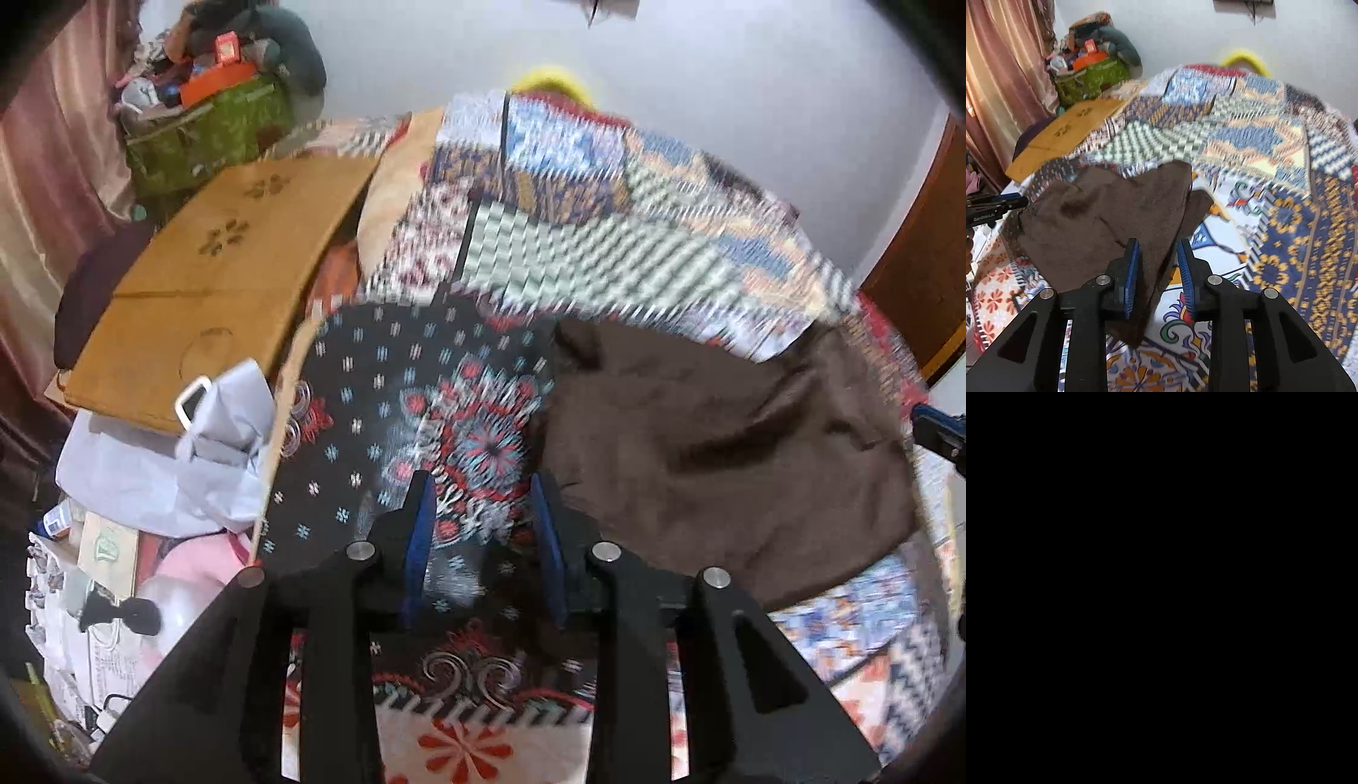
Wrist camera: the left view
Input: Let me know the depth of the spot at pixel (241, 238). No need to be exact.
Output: About 37 cm from the camera.
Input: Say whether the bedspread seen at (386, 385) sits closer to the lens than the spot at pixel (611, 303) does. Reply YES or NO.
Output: YES.
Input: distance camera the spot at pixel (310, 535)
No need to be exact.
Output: Approximately 15 cm.
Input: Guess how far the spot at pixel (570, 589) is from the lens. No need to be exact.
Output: 7 cm from the camera.
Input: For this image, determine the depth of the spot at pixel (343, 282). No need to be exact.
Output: I'd estimate 38 cm.
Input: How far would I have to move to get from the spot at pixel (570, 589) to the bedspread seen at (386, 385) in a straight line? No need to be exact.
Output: That's roughly 15 cm.
